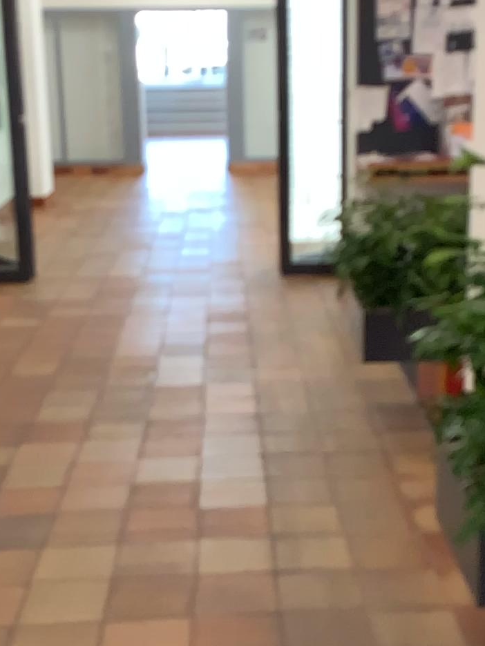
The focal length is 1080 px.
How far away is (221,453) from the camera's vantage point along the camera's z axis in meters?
4.33

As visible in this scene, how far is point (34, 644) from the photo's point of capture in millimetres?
3034

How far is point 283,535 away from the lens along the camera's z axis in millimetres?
3632

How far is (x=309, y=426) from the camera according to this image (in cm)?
455

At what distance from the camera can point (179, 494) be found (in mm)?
3970

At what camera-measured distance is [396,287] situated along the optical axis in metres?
4.46

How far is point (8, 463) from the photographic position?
169 inches
